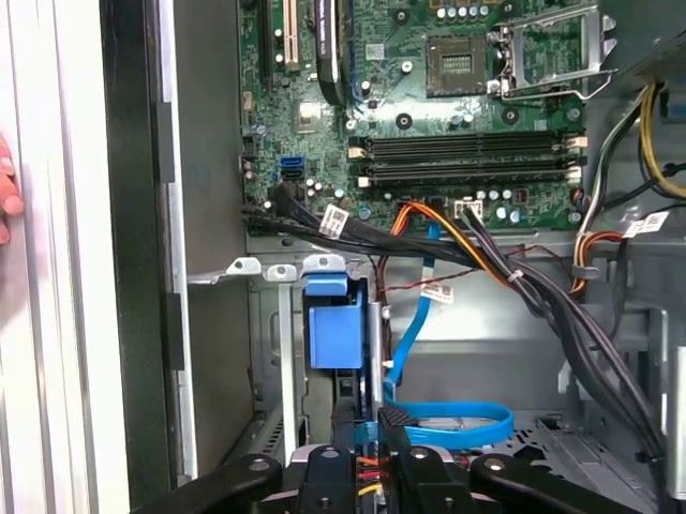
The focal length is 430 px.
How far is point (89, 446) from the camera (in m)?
0.366
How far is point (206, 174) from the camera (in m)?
0.226
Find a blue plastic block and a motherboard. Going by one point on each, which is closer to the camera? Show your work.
Blue plastic block: pixel (337, 334), depth ≈ 17.8 cm
Motherboard: pixel (377, 107), depth ≈ 31.1 cm
Depths: 17.8 < 31.1
Answer: blue plastic block
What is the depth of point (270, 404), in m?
0.337
